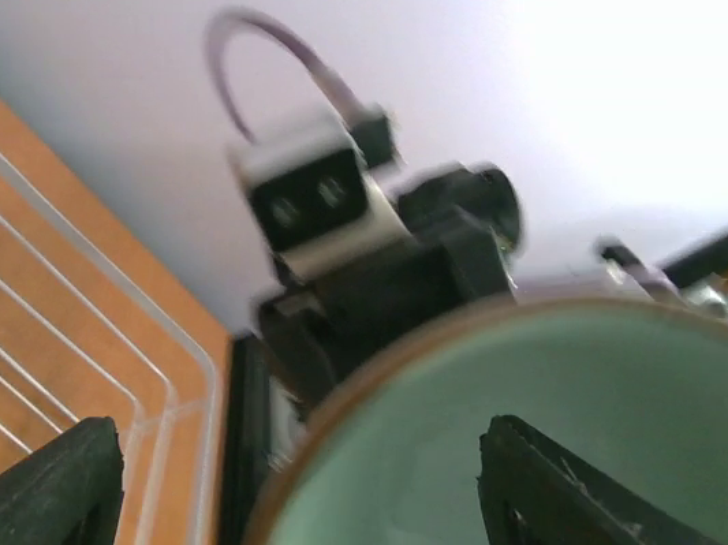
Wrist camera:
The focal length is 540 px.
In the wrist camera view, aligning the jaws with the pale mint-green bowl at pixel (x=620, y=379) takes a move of 2.6 inches to the right and 0.1 inches up.
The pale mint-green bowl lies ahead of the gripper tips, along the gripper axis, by 0.7 inches.
